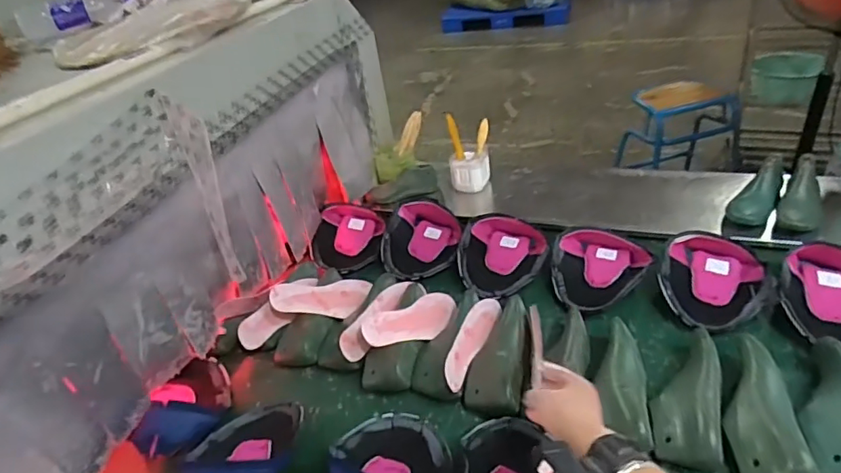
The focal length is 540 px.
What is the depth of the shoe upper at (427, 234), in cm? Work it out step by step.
Endpoints: (422, 198), (422, 278)
Physical size ~ 16.0 cm
Size in pixels = 278 - 198 = 80 px
Distance = focal length * physical size / size in pixels = 540 * 16.0 / 80 = 108.0 cm
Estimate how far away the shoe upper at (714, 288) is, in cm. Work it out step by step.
Endpoints: (658, 281), (771, 281)
Physical size ~ 18.2 cm
Size in pixels = 771 - 658 = 113 px
Distance = focal length * physical size / size in pixels = 540 * 18.2 / 113 = 87.0 cm
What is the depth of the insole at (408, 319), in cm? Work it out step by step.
Endpoints: (364, 339), (455, 302)
Physical size ~ 16.0 cm
Size in pixels = sqrt((455 - 364)**2 + (339 - 302)**2) = 98 px
Distance = focal length * physical size / size in pixels = 540 * 16.0 / 98 = 88.2 cm
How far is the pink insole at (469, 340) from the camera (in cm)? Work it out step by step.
Endpoints: (495, 299), (450, 390)
Physical size ~ 15.8 cm
Size in pixels = sqrt((495 - 450)**2 + (390 - 299)**2) = 102 px
Distance = focal length * physical size / size in pixels = 540 * 15.8 / 102 = 83.6 cm
